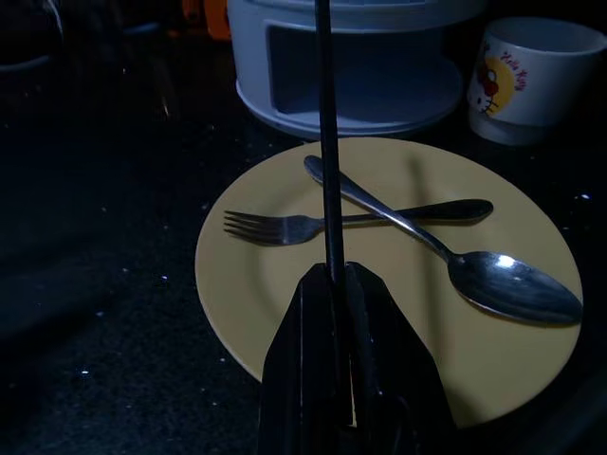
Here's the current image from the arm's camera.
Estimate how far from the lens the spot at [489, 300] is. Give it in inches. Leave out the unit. 7.8
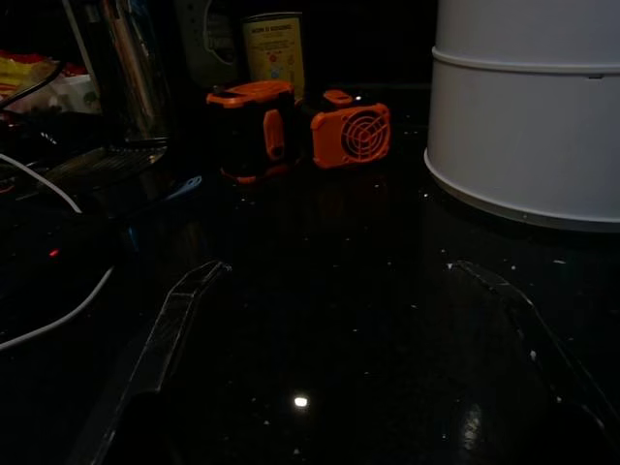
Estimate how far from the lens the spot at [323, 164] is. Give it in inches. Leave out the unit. 15.5
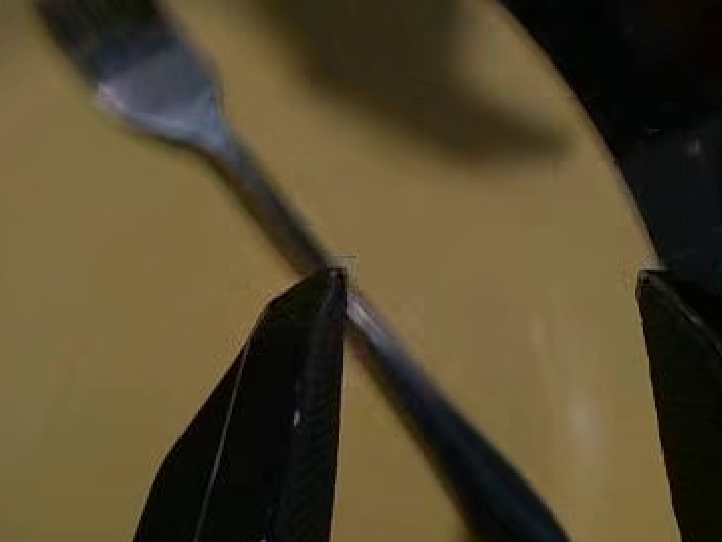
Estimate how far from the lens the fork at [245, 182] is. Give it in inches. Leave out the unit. 6.2
